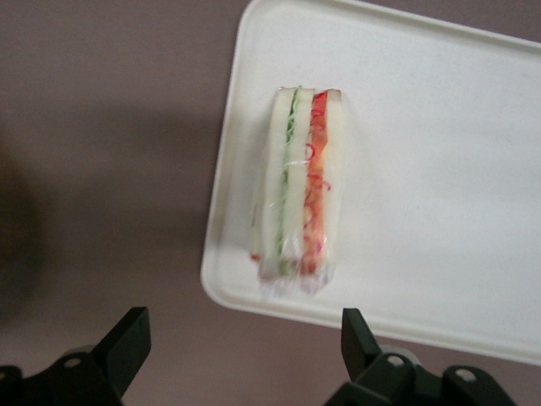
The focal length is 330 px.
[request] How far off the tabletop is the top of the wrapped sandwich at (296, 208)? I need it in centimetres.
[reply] It reaches 10.2 centimetres.
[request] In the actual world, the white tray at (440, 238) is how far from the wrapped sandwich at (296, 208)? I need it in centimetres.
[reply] Close to 16.8 centimetres.
